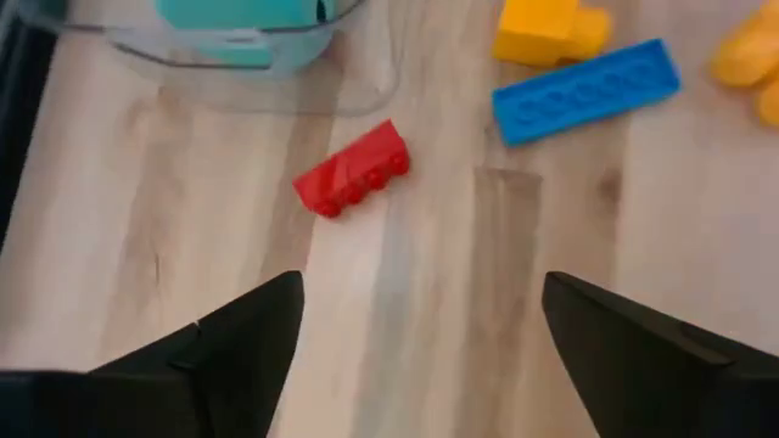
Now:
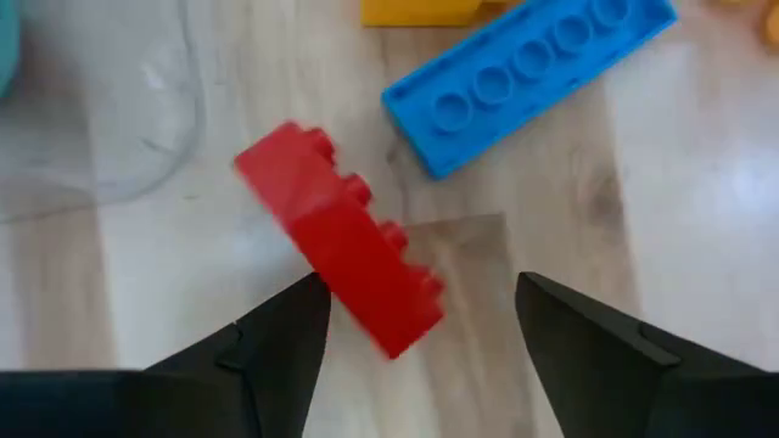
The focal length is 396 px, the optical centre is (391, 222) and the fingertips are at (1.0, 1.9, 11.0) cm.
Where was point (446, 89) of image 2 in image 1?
[528, 98]
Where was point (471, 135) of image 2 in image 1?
[534, 126]
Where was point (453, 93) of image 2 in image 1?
[531, 101]
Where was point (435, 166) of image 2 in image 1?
[508, 138]
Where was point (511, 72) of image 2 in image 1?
[568, 97]
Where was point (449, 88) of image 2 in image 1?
[530, 98]
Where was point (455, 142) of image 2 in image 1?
[524, 128]
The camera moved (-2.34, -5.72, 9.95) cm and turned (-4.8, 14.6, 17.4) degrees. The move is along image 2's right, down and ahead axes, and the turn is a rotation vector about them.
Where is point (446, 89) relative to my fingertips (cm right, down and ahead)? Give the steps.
In image 1: (528, 98)
Lens distortion: small
Without the rotation = (528, 98) rotated by (4.8, -14.6, -17.4) degrees = (379, 46)
Disparity in x = 379 - 446 = -67 px
Pixels from centre = 379 - 391 = -12 px
Depth = (focal length · move right - pixels from centre · move ahead) / disparity = (396 · (-2.34) - (-12) · 9.95) / (-67) = (-926.64 - (-119.4)) / (-67) = -807.24 / (-67) = 12.0 cm
Right of the camera = (x - centre x) · depth / focal length = (446 - 391) · 12.0 / 396 = 1.7 cm
Down from the camera = (y - centre y) · depth / focal length = (89 - 222) · 12.0 / 396 = -4.0 cm
From the fingertips = (right, down, depth) - fingertips = (1.7, -4.0, 12.0) - (1.0, 1.9, 11.0) = (0.7, -5.9, 1.0) cm
Between the fingers? no
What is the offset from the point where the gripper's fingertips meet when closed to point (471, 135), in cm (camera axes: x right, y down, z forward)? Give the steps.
In image 1: (534, 126)
Lens distortion: small
Without the rotation = (534, 126) rotated by (4.8, -14.6, -17.4) degrees = (392, 73)
Disparity in x = 392 - 471 = -79 px
Pixels from centre = 392 - 391 = 1 px
Depth = (focal length · move right - pixels from centre · move ahead) / disparity = (396 · (-2.34) - 1 · 9.95) / (-79) = (-926.64 - 9.95) / (-79) = -936.59 / (-79) = 11.9 cm
Right of the camera = (x - centre x) · depth / focal length = (471 - 391) · 11.9 / 396 = 2.4 cm
Down from the camera = (y - centre y) · depth / focal length = (135 - 222) · 11.9 / 396 = -2.6 cm
From the fingertips = (right, down, depth) - fingertips = (2.4, -2.6, 11.9) - (1.0, 1.9, 11.0) = (1.4, -4.5, 0.9) cm
Between the fingers? no
